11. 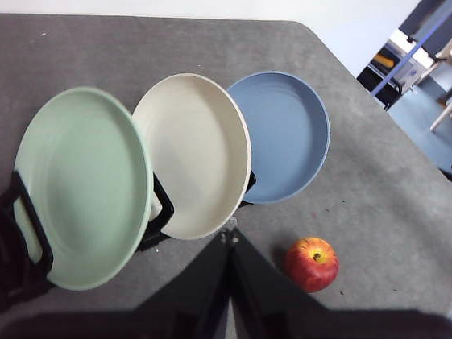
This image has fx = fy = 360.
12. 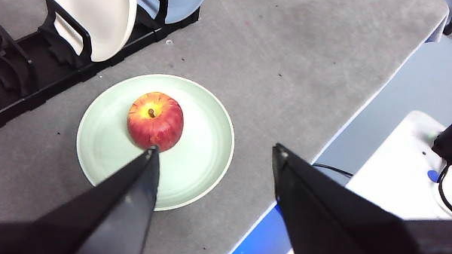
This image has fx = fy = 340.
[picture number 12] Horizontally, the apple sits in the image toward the left.
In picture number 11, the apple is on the right.
